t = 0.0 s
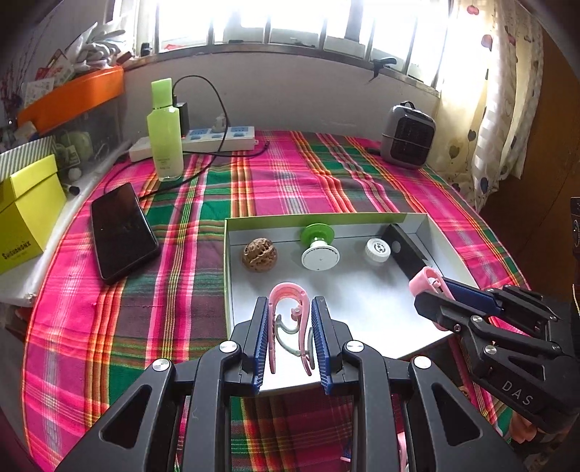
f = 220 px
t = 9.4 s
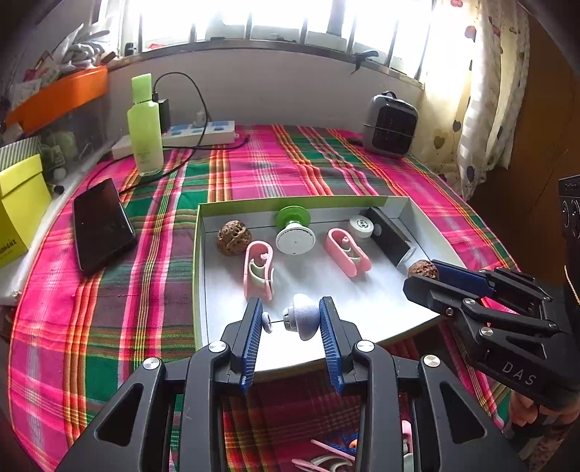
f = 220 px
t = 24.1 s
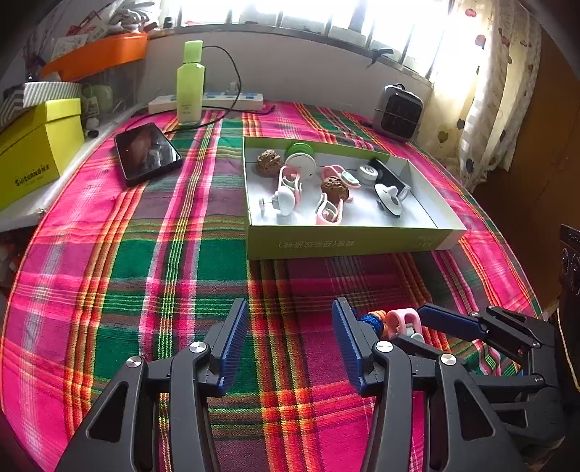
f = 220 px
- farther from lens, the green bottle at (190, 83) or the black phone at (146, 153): the green bottle
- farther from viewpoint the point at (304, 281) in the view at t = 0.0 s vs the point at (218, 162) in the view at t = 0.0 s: the point at (218, 162) in the view at t = 0.0 s
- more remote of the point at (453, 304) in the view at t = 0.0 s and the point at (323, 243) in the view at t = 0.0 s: the point at (323, 243) in the view at t = 0.0 s
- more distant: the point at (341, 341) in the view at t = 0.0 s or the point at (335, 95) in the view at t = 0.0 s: the point at (335, 95) in the view at t = 0.0 s
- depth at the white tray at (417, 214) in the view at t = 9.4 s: 24 centimeters
